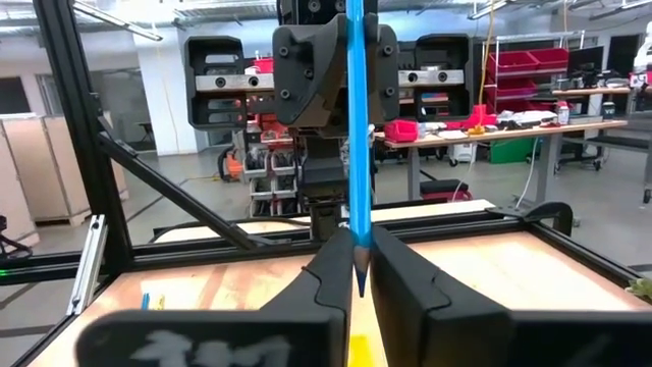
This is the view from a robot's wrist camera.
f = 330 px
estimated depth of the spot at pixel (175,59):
4.8 m
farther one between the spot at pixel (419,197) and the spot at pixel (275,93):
The spot at pixel (419,197)
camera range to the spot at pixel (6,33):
4.1 m
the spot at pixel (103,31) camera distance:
4.6 m
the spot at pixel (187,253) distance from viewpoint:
0.6 m
